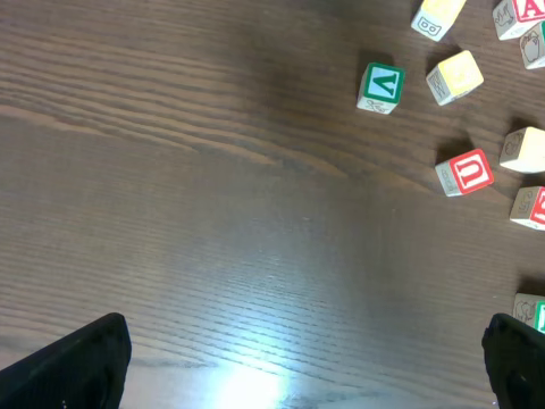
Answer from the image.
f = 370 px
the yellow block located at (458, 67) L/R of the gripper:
right
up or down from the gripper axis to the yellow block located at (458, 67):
up
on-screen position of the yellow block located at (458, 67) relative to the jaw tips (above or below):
above
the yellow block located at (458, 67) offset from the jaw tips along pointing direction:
24.8 cm
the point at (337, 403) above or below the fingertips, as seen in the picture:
below
